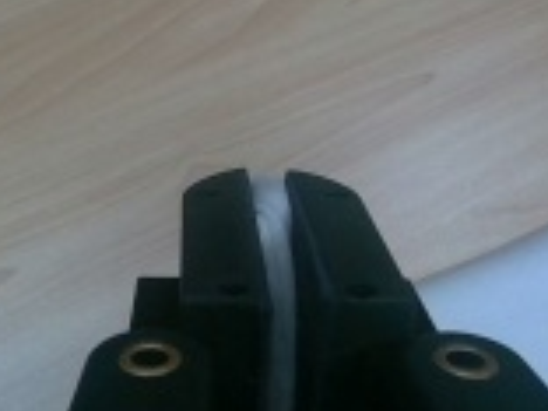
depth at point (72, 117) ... 11 in
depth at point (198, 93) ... 12 in
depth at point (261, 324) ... 3 in
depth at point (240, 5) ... 12 in
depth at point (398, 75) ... 12 in
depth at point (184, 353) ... 3 in
